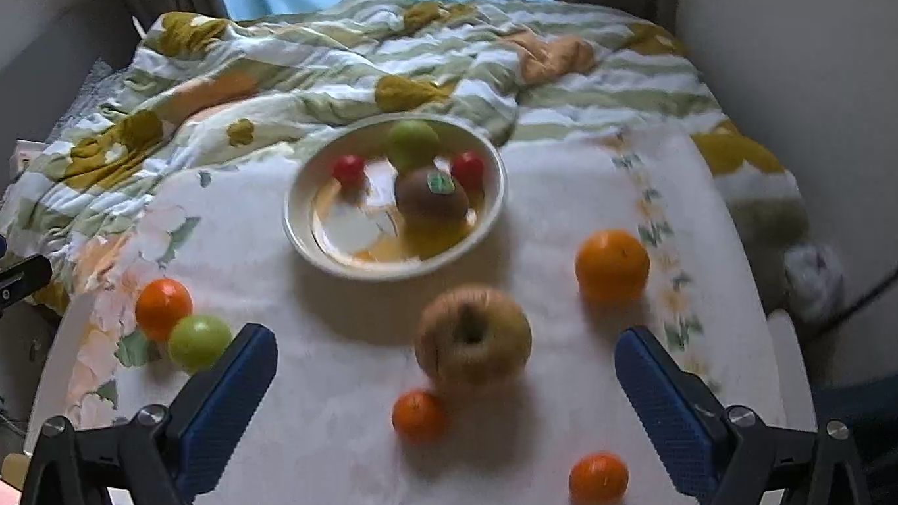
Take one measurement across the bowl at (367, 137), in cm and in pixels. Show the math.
Physical span ~ 19.8 cm
Edge pixels: (284, 217), (505, 177)
Span in the image = sqrt((505 - 284)**2 + (217 - 177)**2) = 225 px
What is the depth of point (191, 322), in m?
0.253
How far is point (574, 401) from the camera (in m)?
0.245
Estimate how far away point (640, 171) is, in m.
0.383
